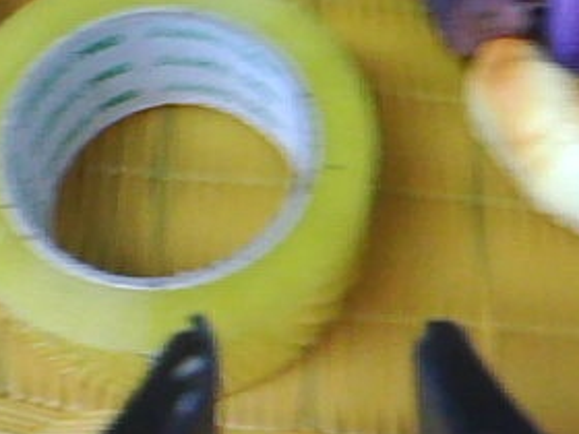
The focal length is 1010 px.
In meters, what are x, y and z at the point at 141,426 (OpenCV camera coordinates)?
(-0.013, 0.019, 0.093)

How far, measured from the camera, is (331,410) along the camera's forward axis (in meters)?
0.278

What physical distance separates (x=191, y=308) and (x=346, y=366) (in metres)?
0.061

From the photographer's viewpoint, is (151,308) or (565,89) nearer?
(151,308)

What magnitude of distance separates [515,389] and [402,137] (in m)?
0.083

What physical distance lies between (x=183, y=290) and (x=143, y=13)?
8.3 centimetres

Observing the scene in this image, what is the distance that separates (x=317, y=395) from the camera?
0.280 meters

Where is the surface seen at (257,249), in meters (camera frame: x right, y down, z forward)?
(-0.008, 0.008, 0.247)

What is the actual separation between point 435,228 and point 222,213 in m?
0.064

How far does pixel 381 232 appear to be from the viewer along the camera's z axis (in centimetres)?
30.0

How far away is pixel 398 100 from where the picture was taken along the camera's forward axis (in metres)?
0.318

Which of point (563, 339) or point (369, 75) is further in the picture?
point (369, 75)

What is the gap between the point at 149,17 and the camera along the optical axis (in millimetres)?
278

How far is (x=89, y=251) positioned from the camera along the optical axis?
0.983 ft

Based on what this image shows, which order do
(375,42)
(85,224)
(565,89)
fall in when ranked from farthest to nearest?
(375,42)
(85,224)
(565,89)

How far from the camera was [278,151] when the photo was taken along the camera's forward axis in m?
0.313

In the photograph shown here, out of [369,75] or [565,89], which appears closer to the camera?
[565,89]

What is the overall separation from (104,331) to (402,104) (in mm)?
128

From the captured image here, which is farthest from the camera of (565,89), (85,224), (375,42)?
(375,42)

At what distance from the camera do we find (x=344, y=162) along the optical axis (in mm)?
255

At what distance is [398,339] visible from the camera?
11.26 inches

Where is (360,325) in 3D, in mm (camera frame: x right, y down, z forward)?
(20, 30, 288)

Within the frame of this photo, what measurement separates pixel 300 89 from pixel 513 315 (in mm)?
88
